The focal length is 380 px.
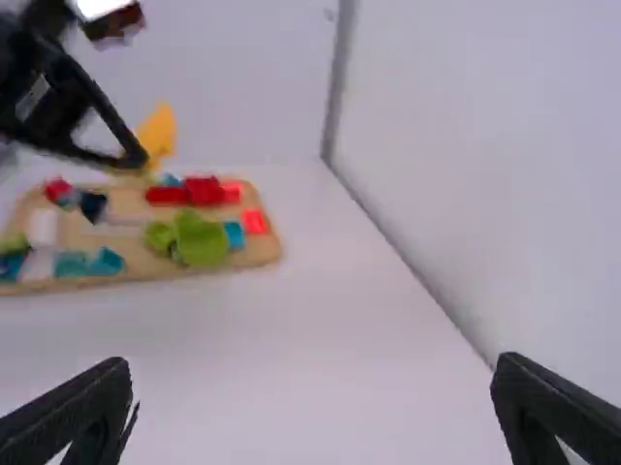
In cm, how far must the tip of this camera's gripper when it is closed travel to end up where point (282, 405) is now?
31.3

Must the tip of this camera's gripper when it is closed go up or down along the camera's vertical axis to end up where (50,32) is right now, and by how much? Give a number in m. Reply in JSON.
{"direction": "up", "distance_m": 0.168}

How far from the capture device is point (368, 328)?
1.570 feet

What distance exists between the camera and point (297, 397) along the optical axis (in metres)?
0.386

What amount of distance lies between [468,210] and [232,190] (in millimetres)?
393

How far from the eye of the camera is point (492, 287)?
0.466 metres

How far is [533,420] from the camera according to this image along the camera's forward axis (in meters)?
0.080

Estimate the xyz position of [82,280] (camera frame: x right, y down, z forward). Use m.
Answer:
(-0.287, 0.055, 0.474)

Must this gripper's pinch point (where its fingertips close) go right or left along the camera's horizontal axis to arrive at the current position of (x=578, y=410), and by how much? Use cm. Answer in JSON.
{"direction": "right", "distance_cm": 4.5}

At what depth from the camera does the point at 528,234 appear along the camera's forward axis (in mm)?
412

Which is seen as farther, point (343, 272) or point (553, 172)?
point (343, 272)

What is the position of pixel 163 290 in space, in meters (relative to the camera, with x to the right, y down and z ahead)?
(-0.191, 0.069, 0.489)

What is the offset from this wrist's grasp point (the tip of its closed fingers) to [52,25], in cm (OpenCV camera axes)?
(-17.0, -17.4, 15.2)

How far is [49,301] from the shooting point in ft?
1.473

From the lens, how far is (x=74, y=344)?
40.5 cm

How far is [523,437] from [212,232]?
1.653 feet

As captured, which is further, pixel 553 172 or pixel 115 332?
pixel 115 332

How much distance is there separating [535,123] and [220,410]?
0.431 metres

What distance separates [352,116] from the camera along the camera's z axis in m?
0.803

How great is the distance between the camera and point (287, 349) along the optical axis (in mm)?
435

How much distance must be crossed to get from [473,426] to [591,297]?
169mm

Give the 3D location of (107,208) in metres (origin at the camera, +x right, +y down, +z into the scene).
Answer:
(-0.337, -0.047, 0.623)

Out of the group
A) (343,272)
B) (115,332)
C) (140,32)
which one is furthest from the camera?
(140,32)

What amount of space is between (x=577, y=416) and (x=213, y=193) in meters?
0.642

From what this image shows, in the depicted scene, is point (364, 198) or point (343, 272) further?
point (364, 198)

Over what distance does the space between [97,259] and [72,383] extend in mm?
484

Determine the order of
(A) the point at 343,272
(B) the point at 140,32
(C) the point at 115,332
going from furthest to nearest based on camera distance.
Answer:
(B) the point at 140,32, (A) the point at 343,272, (C) the point at 115,332
